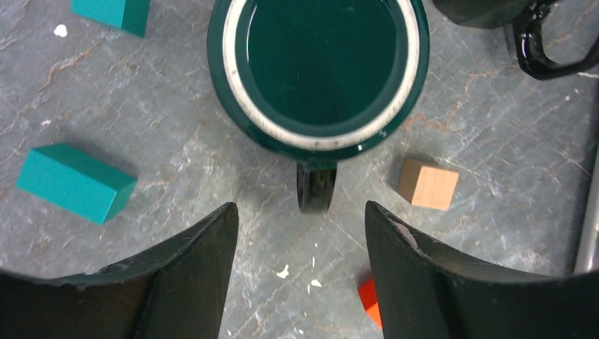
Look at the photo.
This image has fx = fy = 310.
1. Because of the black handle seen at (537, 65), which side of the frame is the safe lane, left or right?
left
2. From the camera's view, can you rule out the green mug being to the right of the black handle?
yes
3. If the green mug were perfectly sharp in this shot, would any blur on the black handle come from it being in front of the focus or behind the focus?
behind the focus
